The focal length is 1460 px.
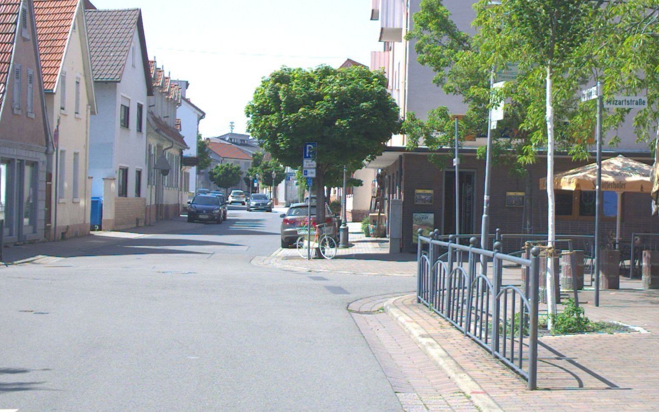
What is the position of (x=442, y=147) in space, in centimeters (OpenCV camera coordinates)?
(281, -144, 3635)

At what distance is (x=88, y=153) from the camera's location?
49286 mm

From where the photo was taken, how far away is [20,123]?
38994 mm

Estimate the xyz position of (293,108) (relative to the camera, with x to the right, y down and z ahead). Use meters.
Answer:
(-0.93, -2.49, 37.76)

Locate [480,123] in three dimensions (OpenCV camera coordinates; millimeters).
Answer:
(3520, -1917, 34114)

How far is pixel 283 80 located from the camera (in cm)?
3838

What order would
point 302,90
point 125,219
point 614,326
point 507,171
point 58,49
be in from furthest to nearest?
point 125,219 > point 58,49 > point 507,171 > point 302,90 > point 614,326

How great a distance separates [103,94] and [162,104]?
18.6 m

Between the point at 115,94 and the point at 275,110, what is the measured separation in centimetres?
2015

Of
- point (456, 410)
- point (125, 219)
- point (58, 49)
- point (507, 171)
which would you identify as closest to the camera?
point (456, 410)

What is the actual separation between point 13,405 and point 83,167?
38122 millimetres

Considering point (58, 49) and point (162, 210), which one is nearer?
point (58, 49)

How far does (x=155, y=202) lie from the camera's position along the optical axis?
64.2 metres

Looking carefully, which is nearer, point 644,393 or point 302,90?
point 644,393

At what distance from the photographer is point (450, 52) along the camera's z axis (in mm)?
34413

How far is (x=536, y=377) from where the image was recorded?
1124 centimetres

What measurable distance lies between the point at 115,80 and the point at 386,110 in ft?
73.7

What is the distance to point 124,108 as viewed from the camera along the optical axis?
188ft

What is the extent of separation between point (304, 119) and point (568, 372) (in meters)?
25.7

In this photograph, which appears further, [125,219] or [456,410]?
[125,219]

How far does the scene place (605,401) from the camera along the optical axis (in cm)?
1016

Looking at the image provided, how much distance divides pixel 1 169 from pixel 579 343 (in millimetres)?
25678

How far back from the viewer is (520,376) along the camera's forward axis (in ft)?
38.1
